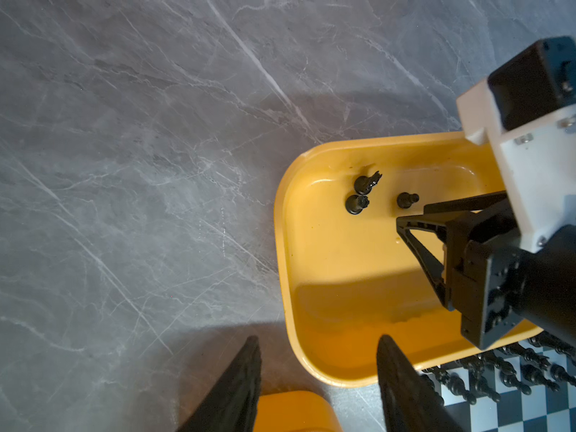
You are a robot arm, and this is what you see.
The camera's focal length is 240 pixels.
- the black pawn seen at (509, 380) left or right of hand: right
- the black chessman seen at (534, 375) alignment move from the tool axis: 22.5 centimeters right, 17.0 centimeters down
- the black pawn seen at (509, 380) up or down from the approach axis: down
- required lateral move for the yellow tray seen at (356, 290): right
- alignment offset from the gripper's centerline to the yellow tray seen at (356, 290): 3.6 centimeters right, 8.3 centimeters down
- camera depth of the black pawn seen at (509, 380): 24.4 centimeters
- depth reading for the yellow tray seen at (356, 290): 23.7 centimeters
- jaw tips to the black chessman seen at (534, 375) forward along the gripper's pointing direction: 9.1 centimeters
